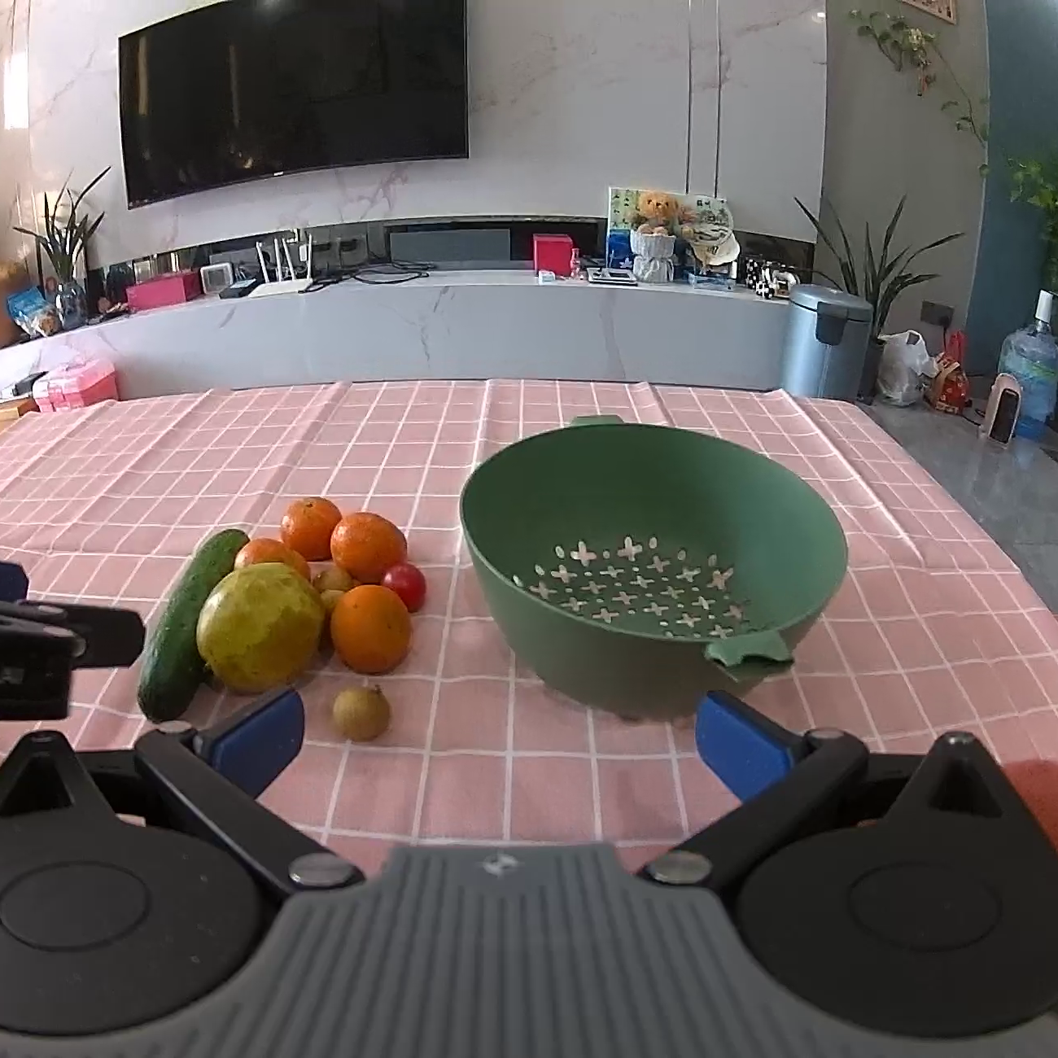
Prompt: Smaller in real life: the big yellow-green fruit near (260, 627) or the small brown fruit near (360, 713)?
Response: small brown fruit

Prompt: The small brown fruit near (360, 713) stays where it is. Does the cucumber need to be moved left or right to reach it?
Response: right

Prompt: Which way across the photo must the cucumber be dragged so that it reaches the empty green colander? Answer right or left.
Response: right

